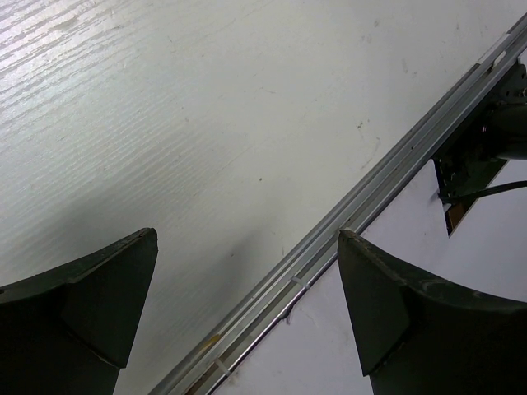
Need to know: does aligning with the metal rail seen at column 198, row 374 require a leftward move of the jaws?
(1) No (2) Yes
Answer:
2
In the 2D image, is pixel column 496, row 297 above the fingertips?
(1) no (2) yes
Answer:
1
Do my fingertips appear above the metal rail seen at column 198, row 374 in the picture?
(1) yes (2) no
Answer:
1
